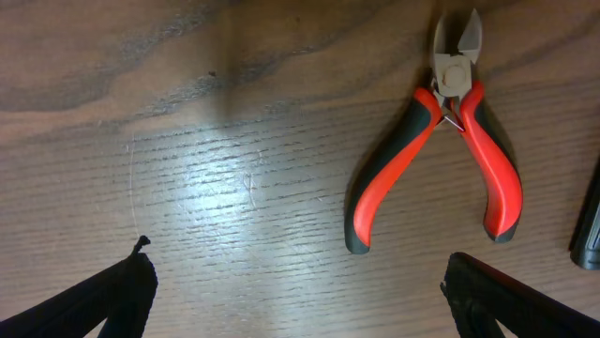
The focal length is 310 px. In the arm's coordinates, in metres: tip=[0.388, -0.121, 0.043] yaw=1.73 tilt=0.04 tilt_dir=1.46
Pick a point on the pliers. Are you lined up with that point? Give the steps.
Pliers: pixel (444, 101)
Spot straight below the gripper: (293, 192)
Offset right in the picture ≈ 0.058 m
Offset up in the picture ≈ 0.046 m
Picture right, in the arm's axes = (cos(yaw), sin(yaw)) = (cos(1.73), sin(1.73)) = (-0.159, 0.987)
Picture up, in the arm's axes = (-sin(yaw), cos(yaw)) = (-0.987, -0.159)
Move = offset right × picture right + offset up × picture up = 0.058 × (-0.159, 0.987) + 0.046 × (-0.987, -0.159) = (-0.055, 0.050) m
Target = tip + move = (0.388, -0.121) + (-0.055, 0.050) = (0.333, -0.071) m
Distance to move = √((-0.055)² + 0.050²) = 0.074 m
Lined up (within 0.02 m)? 0.074 ≥ 0.02, so no
